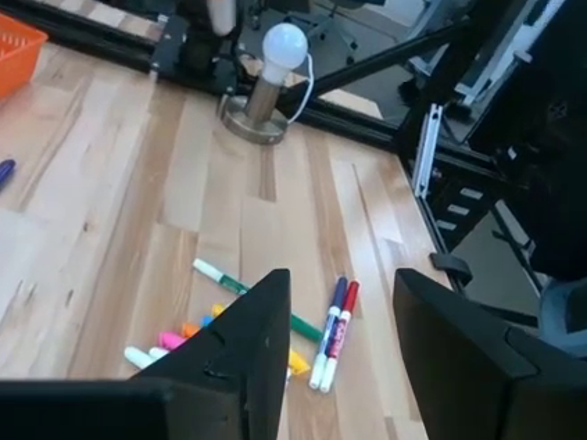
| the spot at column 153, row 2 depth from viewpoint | 247.9 centimeters |
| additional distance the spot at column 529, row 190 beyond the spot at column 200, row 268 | 41.3 centimeters |
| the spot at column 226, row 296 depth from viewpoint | 41.8 centimeters |
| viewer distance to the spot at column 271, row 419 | 8.0 centimeters |
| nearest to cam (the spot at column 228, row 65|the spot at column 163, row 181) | The spot at column 163, row 181 |
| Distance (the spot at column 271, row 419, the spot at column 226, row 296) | 34.4 centimeters |
